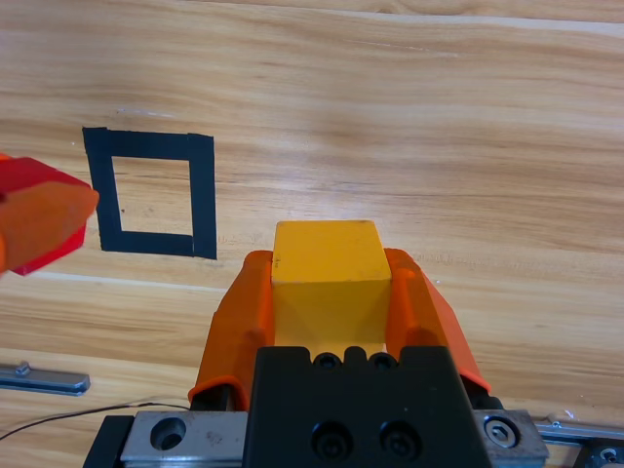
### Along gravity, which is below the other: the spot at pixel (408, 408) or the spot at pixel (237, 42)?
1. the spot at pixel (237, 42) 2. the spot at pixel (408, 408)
1. the spot at pixel (237, 42)

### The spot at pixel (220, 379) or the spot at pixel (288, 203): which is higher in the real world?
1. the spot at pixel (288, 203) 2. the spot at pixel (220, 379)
2. the spot at pixel (220, 379)

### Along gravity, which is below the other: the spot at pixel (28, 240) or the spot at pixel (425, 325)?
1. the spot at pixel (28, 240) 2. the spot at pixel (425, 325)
1. the spot at pixel (28, 240)

